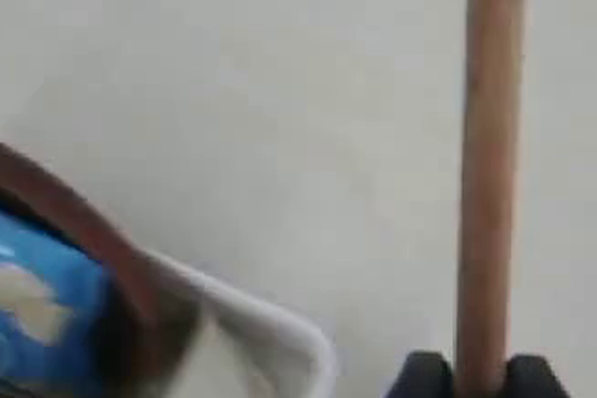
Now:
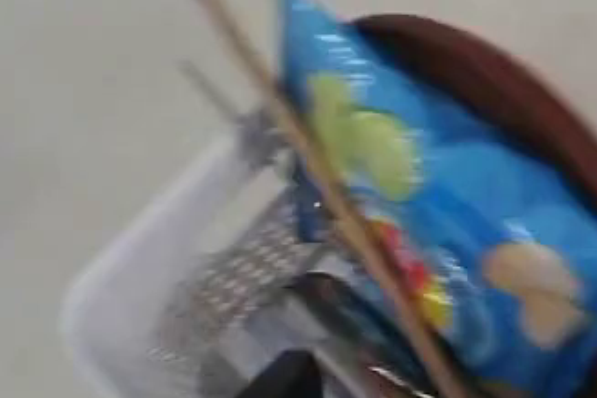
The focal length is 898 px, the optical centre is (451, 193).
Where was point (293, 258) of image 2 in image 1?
out of view
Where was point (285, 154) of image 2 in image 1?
out of view
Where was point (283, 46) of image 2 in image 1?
out of view
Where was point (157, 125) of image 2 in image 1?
out of view
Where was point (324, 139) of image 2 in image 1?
out of view
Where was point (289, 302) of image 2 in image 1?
out of view
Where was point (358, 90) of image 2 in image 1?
out of view
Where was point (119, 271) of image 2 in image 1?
out of view
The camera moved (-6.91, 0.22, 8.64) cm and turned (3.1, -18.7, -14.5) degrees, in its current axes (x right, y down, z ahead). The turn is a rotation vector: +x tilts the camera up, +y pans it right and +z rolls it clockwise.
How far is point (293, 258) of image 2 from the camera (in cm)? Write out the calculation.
In image 1: out of view, so can't triangulate
Depth by eye: about 32.9 cm
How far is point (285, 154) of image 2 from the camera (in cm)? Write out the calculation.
In image 1: out of view, so can't triangulate
Depth by eye: about 31.1 cm
